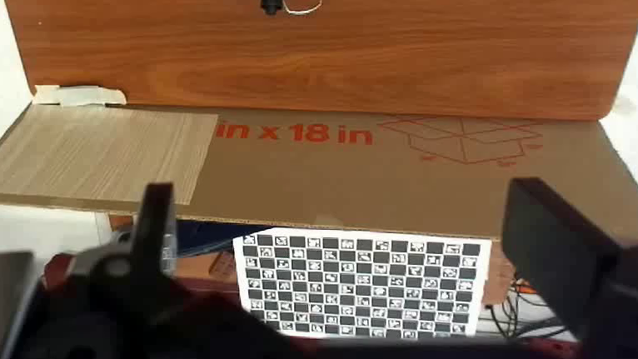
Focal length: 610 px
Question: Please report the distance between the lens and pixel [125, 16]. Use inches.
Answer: 23.0 in

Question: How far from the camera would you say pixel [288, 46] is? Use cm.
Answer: 59.7 cm

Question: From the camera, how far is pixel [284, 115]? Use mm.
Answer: 642 mm

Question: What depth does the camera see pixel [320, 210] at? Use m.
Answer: 0.539 m

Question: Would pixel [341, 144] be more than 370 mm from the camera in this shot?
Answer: yes

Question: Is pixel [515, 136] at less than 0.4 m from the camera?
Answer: no

